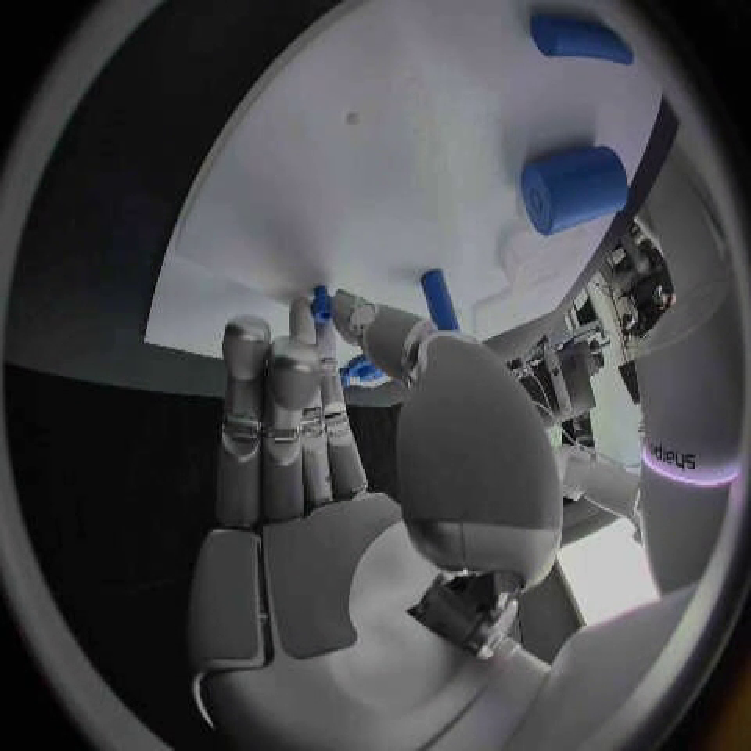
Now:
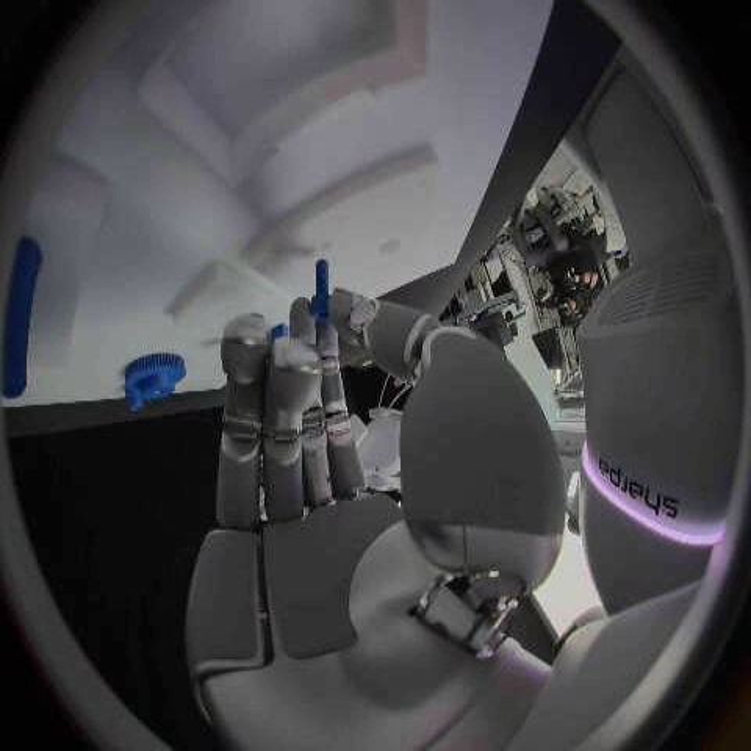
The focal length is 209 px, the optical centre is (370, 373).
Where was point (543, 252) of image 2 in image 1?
[626, 275]
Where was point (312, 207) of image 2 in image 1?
[510, 292]
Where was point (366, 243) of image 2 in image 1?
[520, 305]
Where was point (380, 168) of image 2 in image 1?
[539, 278]
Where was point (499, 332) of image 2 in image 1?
[586, 362]
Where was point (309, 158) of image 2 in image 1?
[519, 277]
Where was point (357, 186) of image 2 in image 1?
[529, 285]
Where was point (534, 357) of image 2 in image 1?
[619, 388]
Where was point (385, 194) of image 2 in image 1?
[537, 287]
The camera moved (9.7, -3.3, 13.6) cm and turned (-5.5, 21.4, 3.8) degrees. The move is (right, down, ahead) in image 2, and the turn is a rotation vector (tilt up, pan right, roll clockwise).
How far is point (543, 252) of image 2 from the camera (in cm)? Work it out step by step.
Same point in image 1: (626, 275)
Lens distortion: too large to triangulate
Estimated depth ~ 153.9 cm
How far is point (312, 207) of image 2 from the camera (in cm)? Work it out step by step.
Same point in image 1: (510, 292)
Lens distortion: too large to triangulate
Estimated depth ~ 8.8 cm
